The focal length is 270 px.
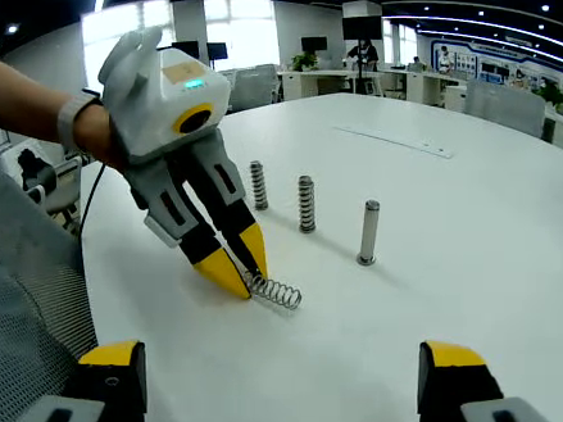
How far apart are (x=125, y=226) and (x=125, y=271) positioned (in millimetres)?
102

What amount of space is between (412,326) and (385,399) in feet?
0.204

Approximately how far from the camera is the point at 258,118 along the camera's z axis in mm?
804

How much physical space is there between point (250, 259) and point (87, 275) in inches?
7.86

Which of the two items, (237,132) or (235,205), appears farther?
(237,132)

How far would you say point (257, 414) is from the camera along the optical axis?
0.128 m

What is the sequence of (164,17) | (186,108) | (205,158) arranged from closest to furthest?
(186,108), (205,158), (164,17)

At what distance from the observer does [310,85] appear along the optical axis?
369.9 cm

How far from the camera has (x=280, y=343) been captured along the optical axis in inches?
6.85

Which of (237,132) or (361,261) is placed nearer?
(361,261)

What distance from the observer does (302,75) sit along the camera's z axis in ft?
11.672

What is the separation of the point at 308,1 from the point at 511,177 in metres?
6.429

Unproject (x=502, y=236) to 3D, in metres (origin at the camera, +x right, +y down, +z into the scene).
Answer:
(0.256, 0.027, 0.238)

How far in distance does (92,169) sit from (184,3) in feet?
15.730

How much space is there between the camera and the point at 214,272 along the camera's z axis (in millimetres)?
191

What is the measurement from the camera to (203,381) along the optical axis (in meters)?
0.149

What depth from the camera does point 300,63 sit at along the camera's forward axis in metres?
3.923

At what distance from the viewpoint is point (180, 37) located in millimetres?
3787

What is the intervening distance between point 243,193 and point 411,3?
6891 mm

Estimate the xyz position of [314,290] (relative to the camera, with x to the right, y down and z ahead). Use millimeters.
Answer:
(27, 65, 214)

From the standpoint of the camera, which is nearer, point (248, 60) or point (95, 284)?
point (95, 284)

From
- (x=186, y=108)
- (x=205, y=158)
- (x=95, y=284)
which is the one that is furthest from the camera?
(x=95, y=284)

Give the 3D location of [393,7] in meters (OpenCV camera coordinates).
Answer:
(2.682, -4.998, 4.810)
